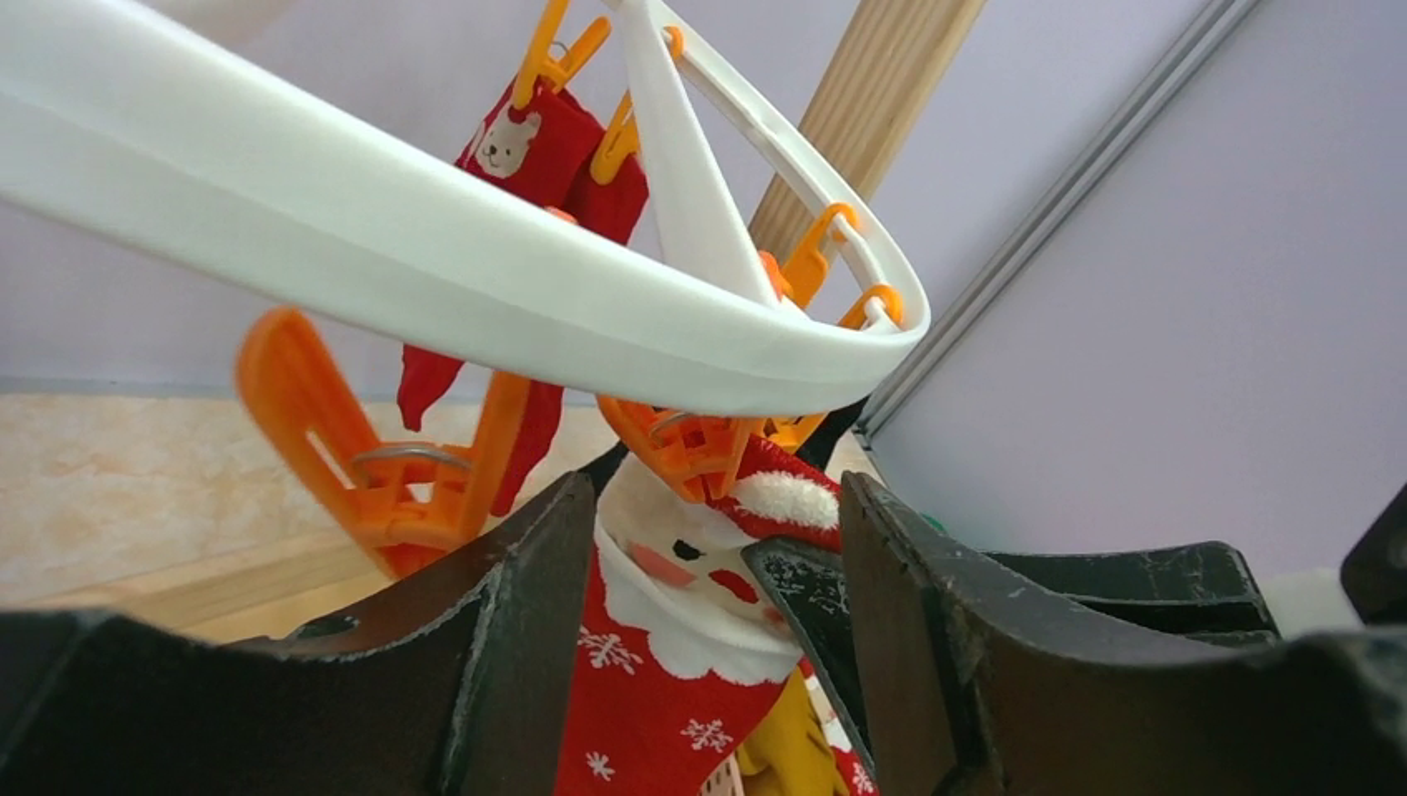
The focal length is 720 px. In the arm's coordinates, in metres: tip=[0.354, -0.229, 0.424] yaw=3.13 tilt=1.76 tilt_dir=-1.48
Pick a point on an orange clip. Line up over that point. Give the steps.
Orange clip: at (689, 450)
Where the gripper would land: (715, 491)
Gap right in the picture ≈ -0.004 m
Gap up in the picture ≈ 0.015 m
Picture right, in the arm's axes = (cos(yaw), sin(yaw)) = (cos(3.13), sin(3.13)) = (-1.000, 0.012)
Picture up, in the arm's axes = (-sin(yaw), cos(yaw)) = (-0.012, -1.000)
Move = gap right × picture right + gap up × picture up = -0.004 × (-1.000, 0.012) + 0.015 × (-0.012, -1.000) = (0.004, -0.015) m
Goal = tip + move = (0.354, -0.229) + (0.004, -0.015) = (0.358, -0.244) m
Length of the move = √(0.004² + (-0.015)²) = 0.016 m
Lined up already (within 0.02 m)? 0.016 < 0.02, so yes
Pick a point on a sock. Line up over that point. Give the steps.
Sock: at (664, 665)
Where the gripper would land: (715, 491)
Gap right in the picture ≈ 0.026 m (measured parallel to the ground, though from here the point appears left of the landing spot)
Gap up in the picture ≈ 0.015 m (measured parallel to the ground, though from here the point appears below the landing spot)
Picture right, in the arm's axes = (cos(yaw), sin(yaw)) = (cos(3.13), sin(3.13)) = (-1.000, 0.012)
Picture up, in the arm's axes = (-sin(yaw), cos(yaw)) = (-0.012, -1.000)
Move = gap right × picture right + gap up × picture up = 0.026 × (-1.000, 0.012) + 0.015 × (-0.012, -1.000) = (-0.026, -0.015) m
Goal = tip + move = (0.354, -0.229) + (-0.026, -0.015) = (0.328, -0.244) m
Length of the move = √((-0.026)² + (-0.015)²) = 0.030 m
Lined up already (within 0.02 m)? 0.030 ≥ 0.02, so no
